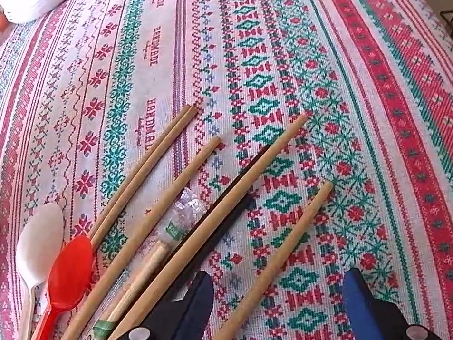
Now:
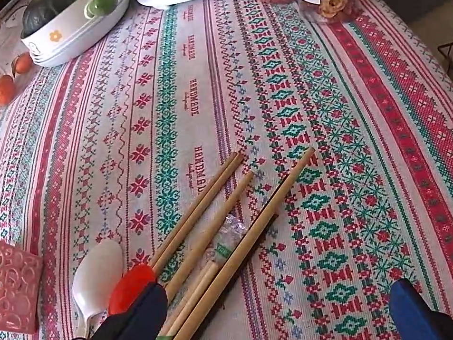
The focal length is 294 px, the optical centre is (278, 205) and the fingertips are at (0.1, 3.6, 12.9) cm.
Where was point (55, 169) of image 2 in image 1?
[15, 129]
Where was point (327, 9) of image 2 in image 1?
out of view
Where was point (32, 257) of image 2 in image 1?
out of view
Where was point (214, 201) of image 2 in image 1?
[161, 161]
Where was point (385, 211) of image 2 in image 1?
[361, 183]
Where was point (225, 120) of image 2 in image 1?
[184, 69]
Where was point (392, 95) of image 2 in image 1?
[381, 48]
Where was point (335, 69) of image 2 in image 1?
[316, 17]
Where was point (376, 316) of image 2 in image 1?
[339, 311]
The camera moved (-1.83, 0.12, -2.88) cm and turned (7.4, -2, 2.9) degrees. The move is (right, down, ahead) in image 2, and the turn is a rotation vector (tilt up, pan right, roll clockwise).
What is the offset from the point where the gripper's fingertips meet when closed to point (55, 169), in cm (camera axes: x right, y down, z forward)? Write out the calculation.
Match in image 1: (15, 129)
Lens distortion: too large to triangulate
Depth by eye ≈ 21.6 cm
Right of the camera ≈ -21.1 cm
Down from the camera ≈ -3.4 cm
Offset = (right, down, depth) − fingertips = (-21.1, -3.4, 21.6) − (0.1, 3.6, 12.9) = (-21.2, -7.0, 8.7) cm
Between the fingers? no
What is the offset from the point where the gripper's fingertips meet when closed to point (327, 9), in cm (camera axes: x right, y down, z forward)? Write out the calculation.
Match in image 1: out of view, so can't triangulate
Depth by eye ≈ 21.6 cm
Right of the camera ≈ 4.4 cm
Down from the camera ≈ -17.5 cm
Offset = (right, down, depth) − fingertips = (4.4, -17.5, 21.6) − (0.1, 3.6, 12.9) = (4.3, -21.1, 8.7) cm
Between the fingers? no
